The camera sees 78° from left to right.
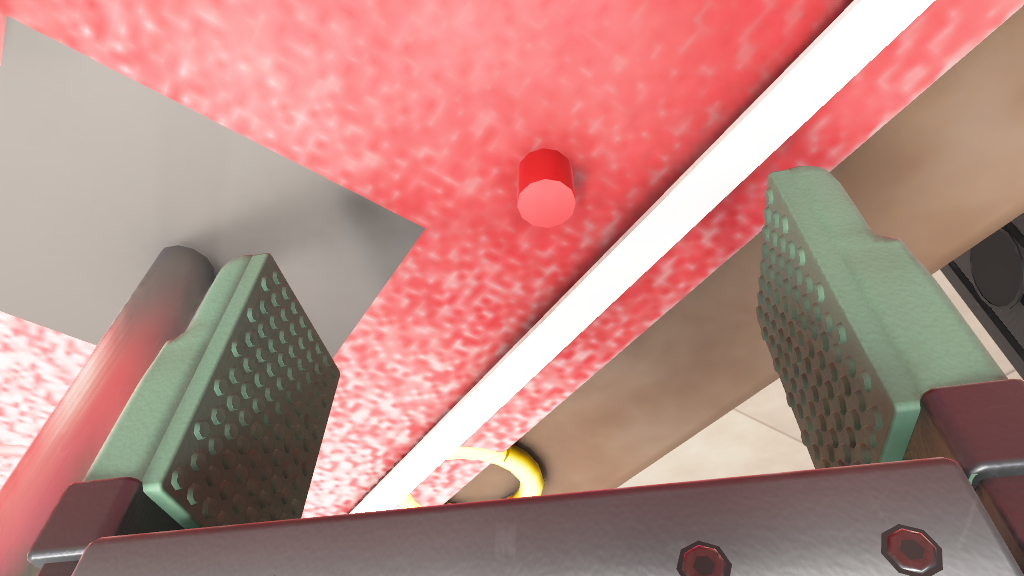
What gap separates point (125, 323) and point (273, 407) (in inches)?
2.53

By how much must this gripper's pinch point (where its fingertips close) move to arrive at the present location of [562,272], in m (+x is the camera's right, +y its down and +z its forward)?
(0.012, -0.004, 0.053)

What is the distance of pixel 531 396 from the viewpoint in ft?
0.73

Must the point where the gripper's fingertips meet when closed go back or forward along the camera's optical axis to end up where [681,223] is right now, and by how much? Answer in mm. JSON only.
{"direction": "forward", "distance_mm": 31}

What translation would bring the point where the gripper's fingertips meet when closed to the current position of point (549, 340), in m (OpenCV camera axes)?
(0.009, 0.016, 0.061)

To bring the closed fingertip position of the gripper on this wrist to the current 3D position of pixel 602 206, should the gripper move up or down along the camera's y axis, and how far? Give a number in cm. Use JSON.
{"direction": "up", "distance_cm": 2.1}

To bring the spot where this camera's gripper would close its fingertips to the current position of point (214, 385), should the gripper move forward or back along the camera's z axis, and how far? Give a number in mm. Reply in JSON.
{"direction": "back", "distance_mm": 29}

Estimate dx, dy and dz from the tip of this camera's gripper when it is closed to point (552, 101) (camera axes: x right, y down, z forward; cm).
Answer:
(0.7, -4.3, 1.8)

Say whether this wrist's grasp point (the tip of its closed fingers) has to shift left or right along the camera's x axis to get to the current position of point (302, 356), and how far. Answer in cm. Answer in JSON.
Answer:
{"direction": "left", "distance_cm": 4.6}

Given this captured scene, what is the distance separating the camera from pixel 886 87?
0.478ft

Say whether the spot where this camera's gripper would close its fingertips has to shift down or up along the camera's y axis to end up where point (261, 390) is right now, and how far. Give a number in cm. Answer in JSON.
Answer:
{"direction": "down", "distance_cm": 1.9}

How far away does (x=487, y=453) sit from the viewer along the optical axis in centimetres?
24.5

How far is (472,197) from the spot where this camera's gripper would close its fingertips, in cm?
4.5

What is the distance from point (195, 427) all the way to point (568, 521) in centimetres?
6.3

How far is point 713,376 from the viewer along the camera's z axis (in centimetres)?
22.7

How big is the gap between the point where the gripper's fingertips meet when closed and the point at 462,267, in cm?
5.5

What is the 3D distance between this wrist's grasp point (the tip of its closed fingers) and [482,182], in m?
0.04

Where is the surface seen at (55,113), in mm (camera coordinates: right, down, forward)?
(-109, -42, 152)

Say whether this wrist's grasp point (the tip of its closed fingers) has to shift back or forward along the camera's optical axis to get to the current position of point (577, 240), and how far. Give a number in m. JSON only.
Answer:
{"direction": "forward", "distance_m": 0.045}

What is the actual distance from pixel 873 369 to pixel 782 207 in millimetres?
37
